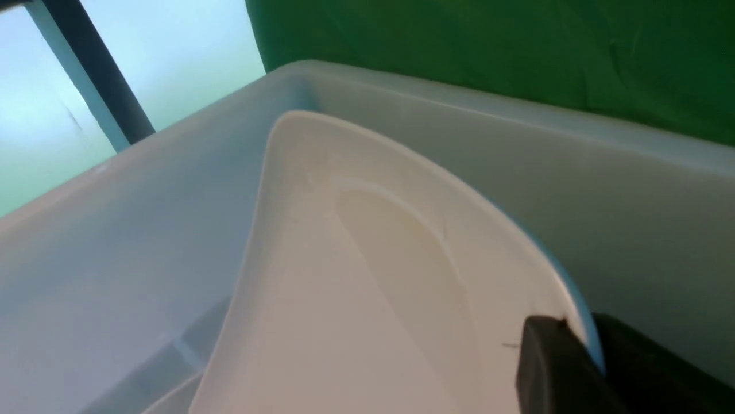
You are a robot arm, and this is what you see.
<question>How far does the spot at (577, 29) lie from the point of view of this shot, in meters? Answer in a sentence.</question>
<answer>The estimated depth of the spot at (577, 29) from the camera is 0.256 m.</answer>
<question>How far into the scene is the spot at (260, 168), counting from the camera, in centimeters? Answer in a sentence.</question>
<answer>The spot at (260, 168) has a depth from the camera of 41.8 cm.</answer>
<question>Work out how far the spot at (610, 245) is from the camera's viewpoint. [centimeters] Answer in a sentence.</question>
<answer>From where the picture was taken, the spot at (610, 245) is about 28.0 cm away.</answer>
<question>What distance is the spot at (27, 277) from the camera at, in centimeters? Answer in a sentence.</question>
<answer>The spot at (27, 277) has a depth from the camera of 33.1 cm.</answer>
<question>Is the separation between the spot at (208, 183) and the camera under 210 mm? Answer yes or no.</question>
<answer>no</answer>
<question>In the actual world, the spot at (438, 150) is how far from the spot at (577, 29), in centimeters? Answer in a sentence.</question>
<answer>In the real scene, the spot at (438, 150) and the spot at (577, 29) are separated by 11.2 cm, point to point.</answer>
